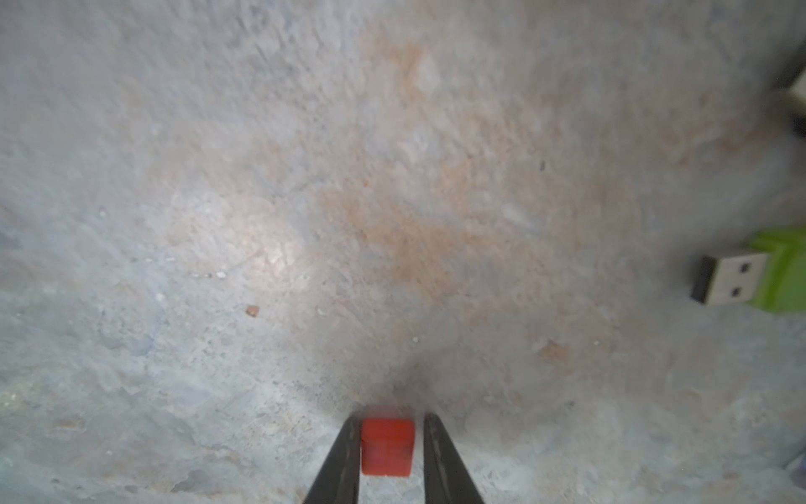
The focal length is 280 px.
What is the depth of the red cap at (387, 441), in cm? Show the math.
Real span ≈ 1.8 cm
Opposite edges: (386, 476), (388, 418)
Span in pixels = √((388 - 386)² + (476 - 418)²) = 58 px
Distance = focal length · real span / span in pixels = 280 · 1.8 / 58 = 8.7 cm
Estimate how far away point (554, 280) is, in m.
0.08
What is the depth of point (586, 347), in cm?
8.5
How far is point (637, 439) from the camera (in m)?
0.10
